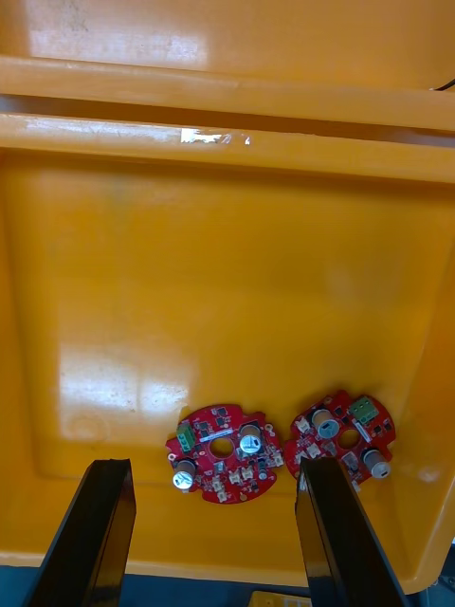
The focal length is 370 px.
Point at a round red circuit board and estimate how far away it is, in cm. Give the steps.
Location: (237, 475)
Endpoints: (195, 469), (273, 430)
Apparent span = √((273 - 195)² + (469 - 430)²) = 87 px
True span ≈ 7.3 cm
Depth = focal length · true span / apparent span = 370 · 7.3 / 87 = 31.0 cm
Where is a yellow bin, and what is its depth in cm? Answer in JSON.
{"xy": [218, 207], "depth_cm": 24.0}
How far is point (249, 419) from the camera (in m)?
0.292
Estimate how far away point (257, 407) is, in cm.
29.3
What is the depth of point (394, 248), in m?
0.246
